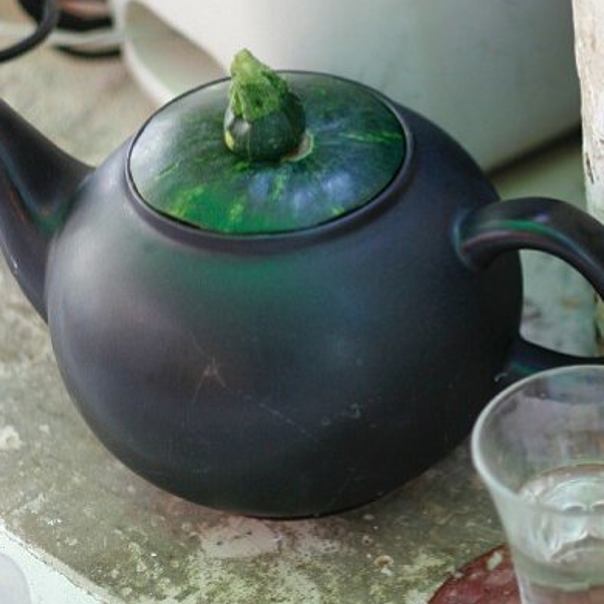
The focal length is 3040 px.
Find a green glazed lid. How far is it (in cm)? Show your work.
Location: (268, 151)
Opposite edges: (129, 168), (404, 137)
Span in pixels = sqrt((404 - 129)^2 + (168 - 137)^2) = 277 px
True span ≈ 8.9 cm
Depth = focal length * true span / span in pixels = 3040 * 8.9 / 277 = 97.7 cm
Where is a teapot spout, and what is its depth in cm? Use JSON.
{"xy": [16, 181], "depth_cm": 100.6}
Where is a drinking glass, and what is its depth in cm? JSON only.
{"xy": [589, 508], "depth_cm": 94.9}
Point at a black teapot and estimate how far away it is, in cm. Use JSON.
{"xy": [284, 284], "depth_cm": 95.3}
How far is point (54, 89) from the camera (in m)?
1.264
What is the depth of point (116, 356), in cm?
96.7
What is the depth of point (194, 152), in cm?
97.7
